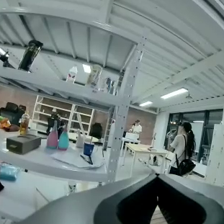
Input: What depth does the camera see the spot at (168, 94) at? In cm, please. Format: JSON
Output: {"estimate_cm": 301}
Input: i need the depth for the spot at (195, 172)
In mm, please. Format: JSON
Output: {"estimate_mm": 2788}
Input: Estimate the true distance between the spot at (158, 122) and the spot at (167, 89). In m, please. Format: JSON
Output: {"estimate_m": 2.52}
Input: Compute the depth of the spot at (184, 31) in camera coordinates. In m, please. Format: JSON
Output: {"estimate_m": 1.27}
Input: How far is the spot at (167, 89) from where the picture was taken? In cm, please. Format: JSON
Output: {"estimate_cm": 348}
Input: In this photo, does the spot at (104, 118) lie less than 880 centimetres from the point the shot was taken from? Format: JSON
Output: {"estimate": true}
